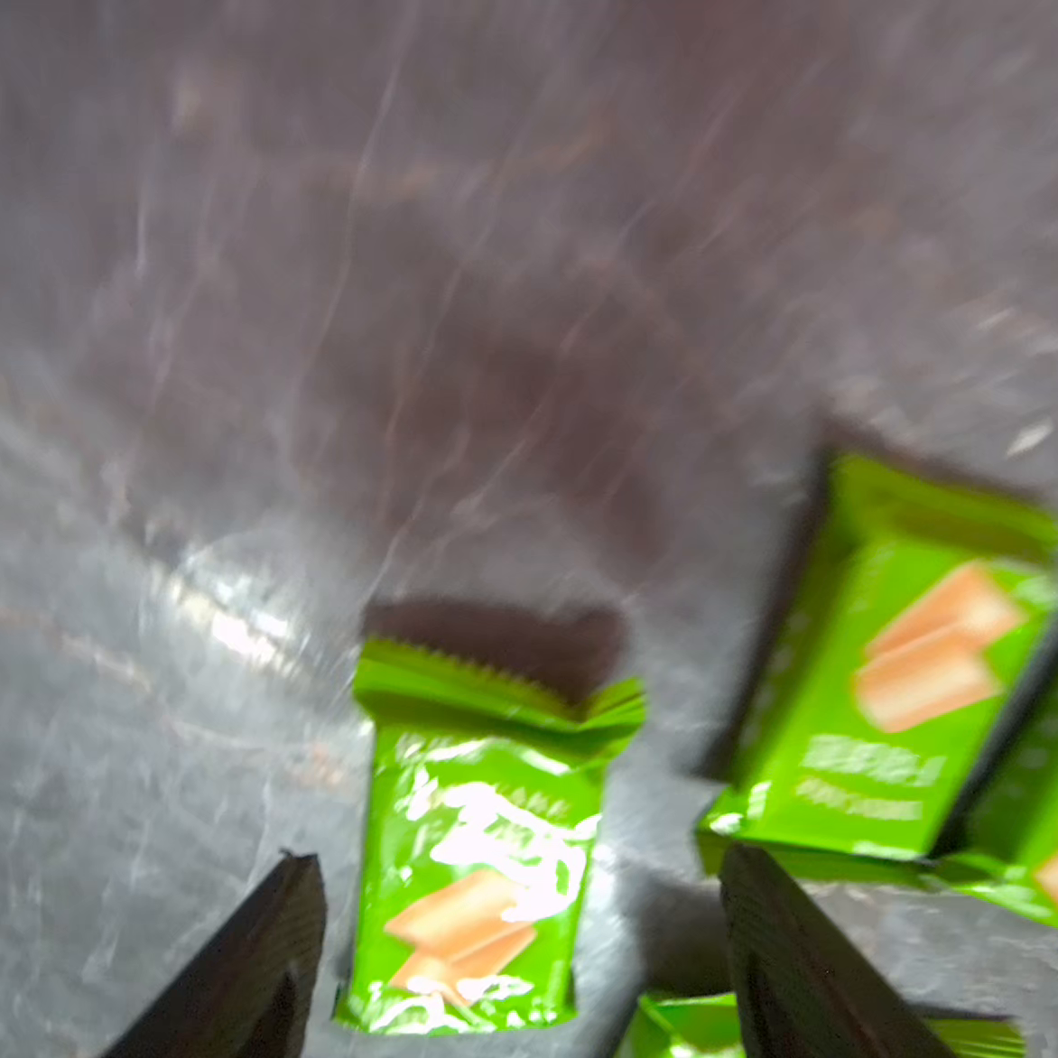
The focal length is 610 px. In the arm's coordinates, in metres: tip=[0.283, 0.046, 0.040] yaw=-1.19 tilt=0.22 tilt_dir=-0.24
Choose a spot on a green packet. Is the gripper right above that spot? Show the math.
Green packet: pixel (477, 844)
Going straight down, the gripper lands at: (513, 801)
Offset right in the picture ~ -0.008 m
Offset up in the picture ~ -0.009 m
Picture right, in the arm's axes = (cos(yaw), sin(yaw)) = (cos(-1.19), sin(-1.19)) = (0.372, -0.928)
Picture up, in the arm's axes = (-sin(yaw), cos(yaw)) = (0.928, 0.372)
Move = offset right * picture right + offset up * picture up = -0.008 * (0.372, -0.928) + (-0.009) * (0.928, 0.372) = (-0.011, 0.004) m
Target = tip + move = (0.283, 0.046) + (-0.011, 0.004) = (0.272, 0.050) m
Length of the move = sqrt((-0.011)**2 + 0.004**2) = 0.012 m
Lined up (within 0.02 m)? 0.012 < 0.02, so yes
